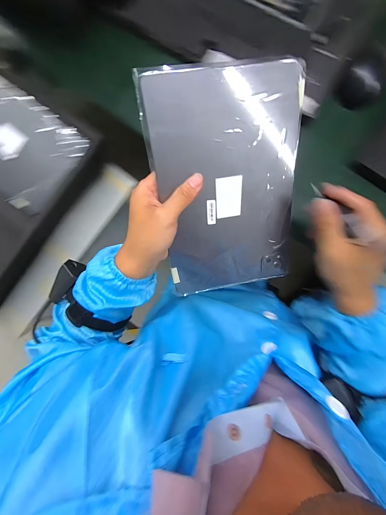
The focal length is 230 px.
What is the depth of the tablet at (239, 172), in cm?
28.8
